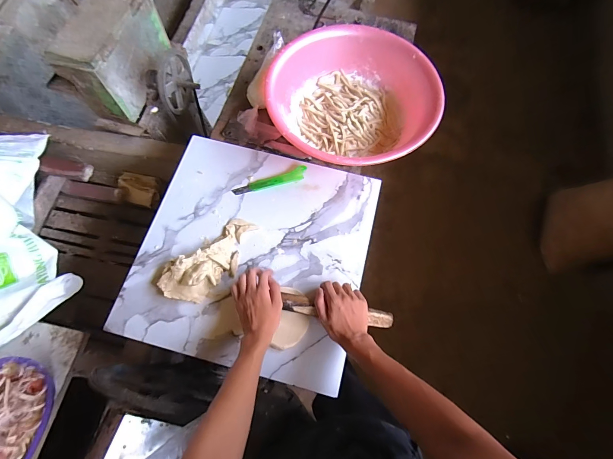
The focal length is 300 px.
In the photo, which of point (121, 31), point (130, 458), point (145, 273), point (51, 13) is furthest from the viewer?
point (51, 13)

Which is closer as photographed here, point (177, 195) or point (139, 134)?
point (177, 195)

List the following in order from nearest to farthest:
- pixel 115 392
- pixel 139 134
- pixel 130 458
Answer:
pixel 115 392 → pixel 130 458 → pixel 139 134

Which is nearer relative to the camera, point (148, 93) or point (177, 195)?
point (177, 195)

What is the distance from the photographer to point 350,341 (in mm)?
555

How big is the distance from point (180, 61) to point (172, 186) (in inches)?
23.45

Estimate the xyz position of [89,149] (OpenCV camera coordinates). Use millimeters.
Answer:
(-754, -280, 1046)

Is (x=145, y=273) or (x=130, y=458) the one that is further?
(x=145, y=273)

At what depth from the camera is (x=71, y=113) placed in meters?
1.58

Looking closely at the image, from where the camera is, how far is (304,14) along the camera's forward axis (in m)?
0.96

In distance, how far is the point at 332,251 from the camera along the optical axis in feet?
2.25

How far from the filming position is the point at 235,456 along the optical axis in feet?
1.21

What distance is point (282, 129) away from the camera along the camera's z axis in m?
0.67

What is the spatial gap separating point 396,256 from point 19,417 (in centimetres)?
153.3

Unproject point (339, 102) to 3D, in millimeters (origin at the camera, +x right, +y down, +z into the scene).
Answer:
(88, -344, 816)

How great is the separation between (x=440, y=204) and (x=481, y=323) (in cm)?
71.5

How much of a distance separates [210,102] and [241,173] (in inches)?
54.59

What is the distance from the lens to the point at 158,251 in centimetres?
68.2

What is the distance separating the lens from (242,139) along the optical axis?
785mm

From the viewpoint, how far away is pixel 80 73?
0.81 meters

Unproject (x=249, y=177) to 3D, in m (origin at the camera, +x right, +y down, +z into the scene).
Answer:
(-0.141, -0.130, 0.743)

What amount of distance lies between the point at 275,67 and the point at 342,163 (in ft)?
1.00
